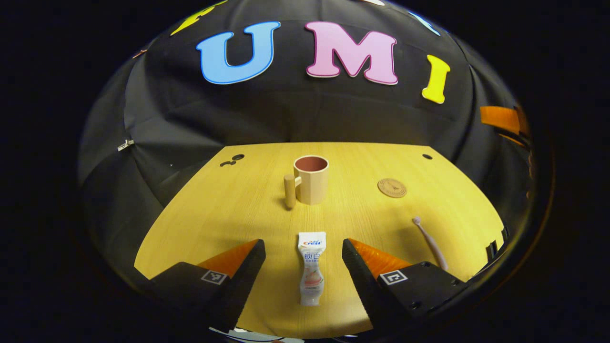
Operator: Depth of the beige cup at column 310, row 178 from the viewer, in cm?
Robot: 30.7
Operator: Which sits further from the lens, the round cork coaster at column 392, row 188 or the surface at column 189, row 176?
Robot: surface at column 189, row 176
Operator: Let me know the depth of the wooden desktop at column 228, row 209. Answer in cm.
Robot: 33.2
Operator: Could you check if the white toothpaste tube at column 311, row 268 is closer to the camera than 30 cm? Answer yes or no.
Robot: Yes.
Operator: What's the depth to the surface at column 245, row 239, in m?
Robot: 0.264
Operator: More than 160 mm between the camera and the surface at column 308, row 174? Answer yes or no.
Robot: Yes.
